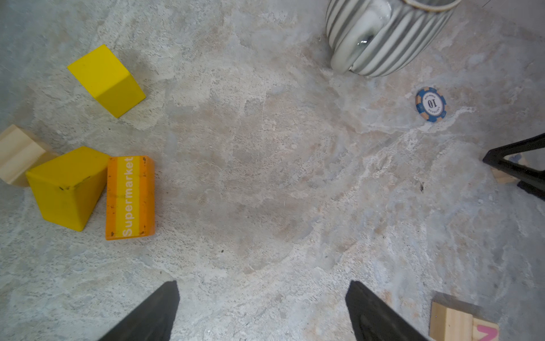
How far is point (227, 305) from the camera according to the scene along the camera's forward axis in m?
0.16

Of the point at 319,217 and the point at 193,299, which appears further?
the point at 319,217

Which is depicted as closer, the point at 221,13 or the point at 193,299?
the point at 193,299

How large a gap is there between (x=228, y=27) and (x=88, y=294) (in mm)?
253

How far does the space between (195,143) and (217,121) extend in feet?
0.09

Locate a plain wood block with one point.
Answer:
(18, 155)

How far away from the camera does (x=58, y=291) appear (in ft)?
0.46

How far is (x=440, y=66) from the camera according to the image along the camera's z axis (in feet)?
0.79

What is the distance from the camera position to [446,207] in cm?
20.9

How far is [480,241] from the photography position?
8.27 inches

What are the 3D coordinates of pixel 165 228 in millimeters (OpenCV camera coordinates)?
(-81, 36, 158)

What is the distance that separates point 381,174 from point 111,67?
25.5cm

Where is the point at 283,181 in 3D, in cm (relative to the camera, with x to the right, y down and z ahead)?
(1.8, 0.0, 18.2)

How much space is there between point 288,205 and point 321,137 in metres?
0.07

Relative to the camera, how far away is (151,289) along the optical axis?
14.9 cm

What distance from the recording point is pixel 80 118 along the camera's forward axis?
16.0 cm

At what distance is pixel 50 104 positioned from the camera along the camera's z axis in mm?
158

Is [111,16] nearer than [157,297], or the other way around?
[157,297]

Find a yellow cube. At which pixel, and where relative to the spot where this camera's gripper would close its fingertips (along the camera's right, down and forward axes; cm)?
(107, 79), offset (-11.4, -12.1, 4.6)
